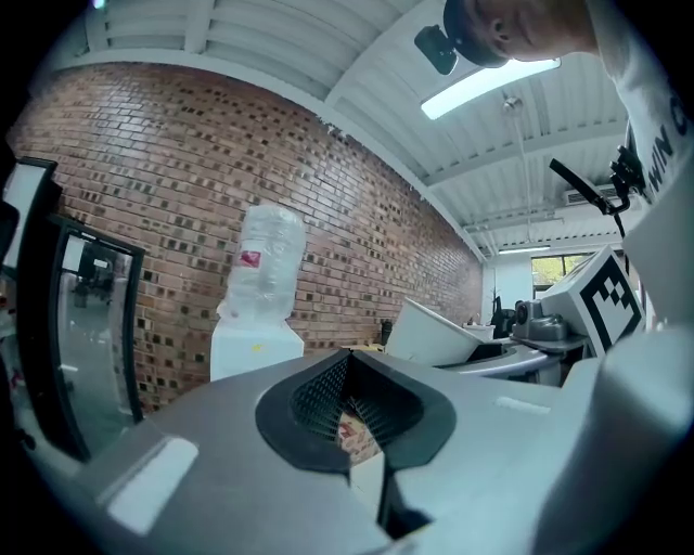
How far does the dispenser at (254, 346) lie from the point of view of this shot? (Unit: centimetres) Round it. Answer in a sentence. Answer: The camera sees the dispenser at (254, 346) at a depth of 42 centimetres.
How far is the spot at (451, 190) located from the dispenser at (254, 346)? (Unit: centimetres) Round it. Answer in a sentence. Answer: From the spot at (451, 190) to the dispenser at (254, 346) it is 300 centimetres.
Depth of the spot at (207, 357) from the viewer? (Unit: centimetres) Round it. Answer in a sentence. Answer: The camera sees the spot at (207, 357) at a depth of 61 centimetres.
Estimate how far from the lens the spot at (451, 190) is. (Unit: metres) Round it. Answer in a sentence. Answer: Measured from the camera, the spot at (451, 190) is 2.17 metres away.
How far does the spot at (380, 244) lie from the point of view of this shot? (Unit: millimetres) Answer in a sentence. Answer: The spot at (380, 244) sits 1352 millimetres from the camera.
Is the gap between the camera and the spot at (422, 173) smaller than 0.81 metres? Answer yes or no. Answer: No
